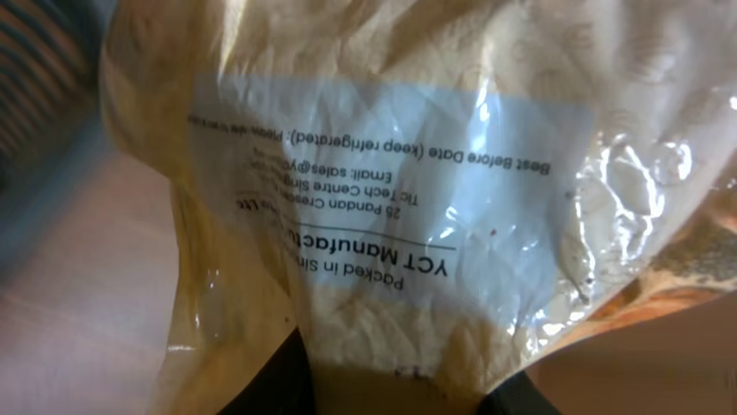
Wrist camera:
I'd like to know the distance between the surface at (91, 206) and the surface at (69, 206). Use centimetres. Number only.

2

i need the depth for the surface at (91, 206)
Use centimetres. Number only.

41

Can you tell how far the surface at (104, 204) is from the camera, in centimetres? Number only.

42

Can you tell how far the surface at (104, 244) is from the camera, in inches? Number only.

16

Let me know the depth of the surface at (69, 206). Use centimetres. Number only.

39

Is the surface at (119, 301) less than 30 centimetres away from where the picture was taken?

nope

